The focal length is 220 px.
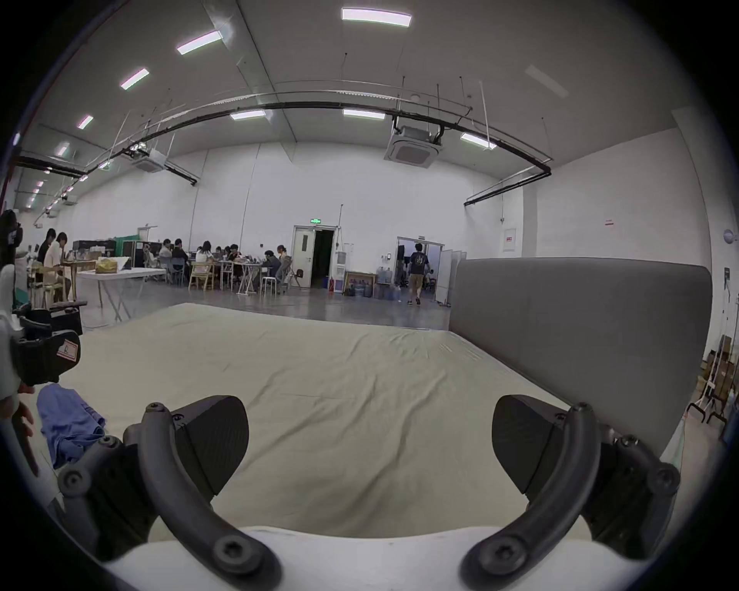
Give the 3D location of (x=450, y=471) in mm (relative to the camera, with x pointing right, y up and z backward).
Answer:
(161, -350, -327)

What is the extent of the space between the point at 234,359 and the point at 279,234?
7698 millimetres

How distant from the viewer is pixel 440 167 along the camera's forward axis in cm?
765.9

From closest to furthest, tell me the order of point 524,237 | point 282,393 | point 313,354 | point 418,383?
point 282,393 → point 418,383 → point 313,354 → point 524,237

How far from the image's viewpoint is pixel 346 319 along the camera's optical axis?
4.472m

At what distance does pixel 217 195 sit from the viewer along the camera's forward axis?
6.805 metres

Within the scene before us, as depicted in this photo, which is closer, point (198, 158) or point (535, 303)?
point (535, 303)

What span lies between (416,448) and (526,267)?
852 mm

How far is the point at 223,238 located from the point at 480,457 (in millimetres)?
9313

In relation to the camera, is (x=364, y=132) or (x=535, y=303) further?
(x=364, y=132)

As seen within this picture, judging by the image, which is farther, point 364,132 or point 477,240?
point 477,240

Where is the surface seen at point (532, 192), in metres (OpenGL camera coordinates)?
(6.231, 3.973, -6.264)

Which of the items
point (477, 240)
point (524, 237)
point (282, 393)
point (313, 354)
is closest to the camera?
point (282, 393)

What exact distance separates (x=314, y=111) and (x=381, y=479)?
7872 mm

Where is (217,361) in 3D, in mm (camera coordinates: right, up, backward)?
(-529, -229, -627)

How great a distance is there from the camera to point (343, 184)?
24.382 ft

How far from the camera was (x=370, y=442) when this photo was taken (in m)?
0.412

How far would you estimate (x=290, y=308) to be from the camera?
4595mm

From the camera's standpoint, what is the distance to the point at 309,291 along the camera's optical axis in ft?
23.021

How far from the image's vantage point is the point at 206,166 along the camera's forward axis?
256.50 inches

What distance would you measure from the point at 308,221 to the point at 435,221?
4.801 metres

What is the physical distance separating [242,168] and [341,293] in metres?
6.436

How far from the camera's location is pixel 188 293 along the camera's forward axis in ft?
13.771
